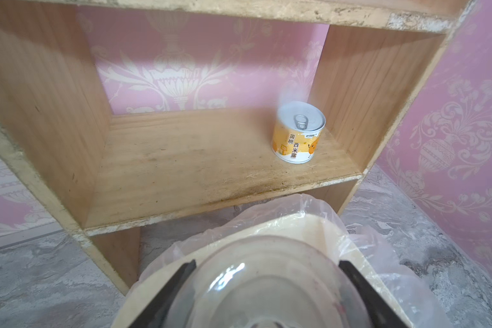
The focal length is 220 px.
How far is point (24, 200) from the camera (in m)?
0.393
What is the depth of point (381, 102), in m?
0.301
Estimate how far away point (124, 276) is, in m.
0.326
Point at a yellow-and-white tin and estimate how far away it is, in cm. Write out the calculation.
Position in the image: (298, 136)
Opposite edges: (291, 163), (304, 102)
Size in pixels = √((304 - 291)² + (163 - 102)²) = 62 px
Actual size ≈ 9.4 cm
Distance from the camera = focal length · actual size / size in pixels = 220 · 9.4 / 62 = 33.4 cm
